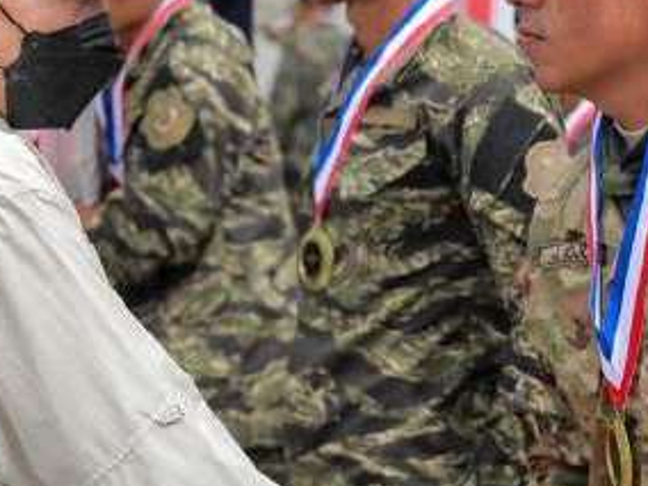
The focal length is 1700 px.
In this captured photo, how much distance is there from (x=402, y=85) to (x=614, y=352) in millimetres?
1464

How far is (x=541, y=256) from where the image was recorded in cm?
274

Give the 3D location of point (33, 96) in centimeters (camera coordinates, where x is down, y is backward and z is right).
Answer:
(-22, -250, -43)

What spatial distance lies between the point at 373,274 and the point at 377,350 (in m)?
0.17

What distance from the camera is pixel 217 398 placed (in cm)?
458

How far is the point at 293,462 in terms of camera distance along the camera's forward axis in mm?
4008

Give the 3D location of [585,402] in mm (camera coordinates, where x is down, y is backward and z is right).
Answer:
(244, -2625, 399)

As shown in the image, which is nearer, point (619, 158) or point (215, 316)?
point (619, 158)

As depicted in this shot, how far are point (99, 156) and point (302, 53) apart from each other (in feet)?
21.4

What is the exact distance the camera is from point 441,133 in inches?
147

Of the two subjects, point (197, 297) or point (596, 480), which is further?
point (197, 297)

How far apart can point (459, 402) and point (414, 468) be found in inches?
7.1

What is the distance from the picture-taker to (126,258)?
4.45m

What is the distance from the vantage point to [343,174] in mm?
3871

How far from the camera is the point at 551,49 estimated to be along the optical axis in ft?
8.37

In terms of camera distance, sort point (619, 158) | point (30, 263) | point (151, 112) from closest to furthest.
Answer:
point (30, 263) < point (619, 158) < point (151, 112)

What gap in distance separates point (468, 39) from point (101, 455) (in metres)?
1.91

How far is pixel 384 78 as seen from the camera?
3.83 metres

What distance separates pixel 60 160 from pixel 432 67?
1340 millimetres

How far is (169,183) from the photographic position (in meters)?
4.43

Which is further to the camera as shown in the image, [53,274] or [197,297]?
[197,297]

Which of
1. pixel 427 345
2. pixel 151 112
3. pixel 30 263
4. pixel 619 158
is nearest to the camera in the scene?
pixel 30 263

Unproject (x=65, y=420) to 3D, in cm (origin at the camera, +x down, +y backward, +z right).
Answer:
(23, -219, -33)
